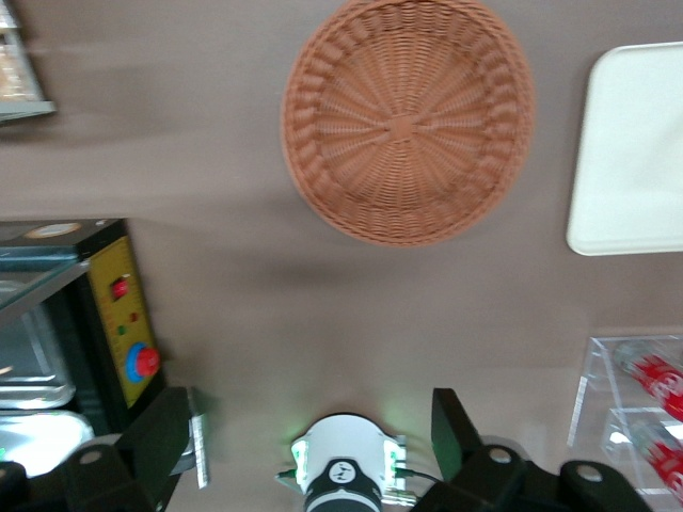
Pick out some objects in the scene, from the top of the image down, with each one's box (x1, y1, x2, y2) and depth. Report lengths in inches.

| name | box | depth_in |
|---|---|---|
| round wicker basket | [282, 0, 534, 246] | 20.4 |
| white rectangular tray | [567, 43, 683, 255] | 22.0 |
| black and yellow machine | [0, 219, 208, 512] | 22.8 |
| clear acrylic rack | [568, 335, 683, 512] | 27.1 |
| red-labeled plastic bottle | [614, 341, 683, 421] | 22.3 |

